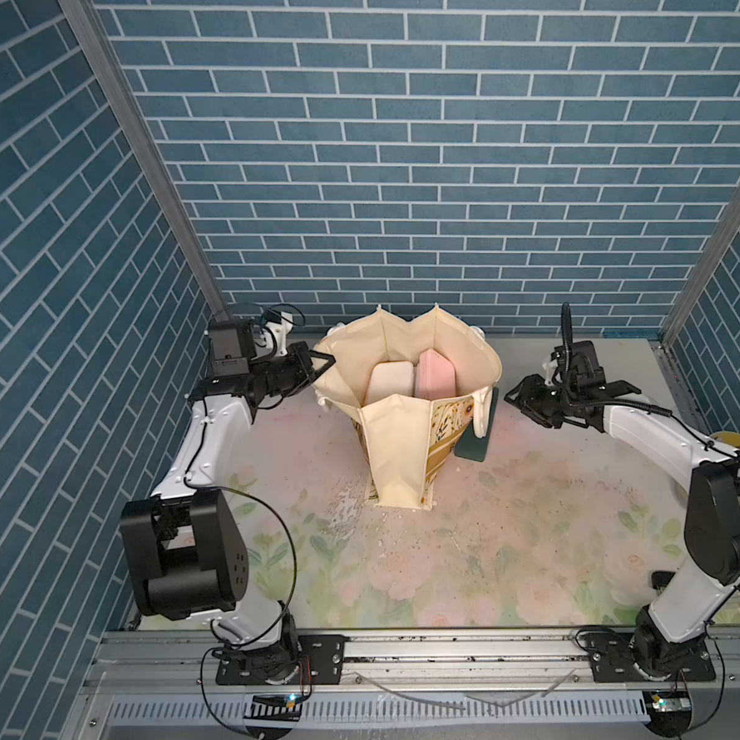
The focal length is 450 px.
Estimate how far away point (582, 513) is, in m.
0.919
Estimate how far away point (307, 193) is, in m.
0.954
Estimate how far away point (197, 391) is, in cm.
61.3
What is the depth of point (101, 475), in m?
0.768
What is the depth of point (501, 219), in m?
1.003
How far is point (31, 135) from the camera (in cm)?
62.9
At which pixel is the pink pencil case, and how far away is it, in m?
(435, 374), 0.929 m
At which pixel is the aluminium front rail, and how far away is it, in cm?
(127, 681), 74.3 cm
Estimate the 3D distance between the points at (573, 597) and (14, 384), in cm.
92.8
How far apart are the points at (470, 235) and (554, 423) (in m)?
0.470
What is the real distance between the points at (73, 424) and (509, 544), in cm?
77.4
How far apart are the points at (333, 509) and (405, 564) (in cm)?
18.6
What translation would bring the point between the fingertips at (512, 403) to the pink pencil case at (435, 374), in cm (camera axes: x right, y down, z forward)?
-15.8, -6.1, -0.3
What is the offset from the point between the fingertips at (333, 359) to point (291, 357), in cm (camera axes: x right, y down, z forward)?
-4.9, -0.1, -9.2
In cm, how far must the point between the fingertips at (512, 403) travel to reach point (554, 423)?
10.7
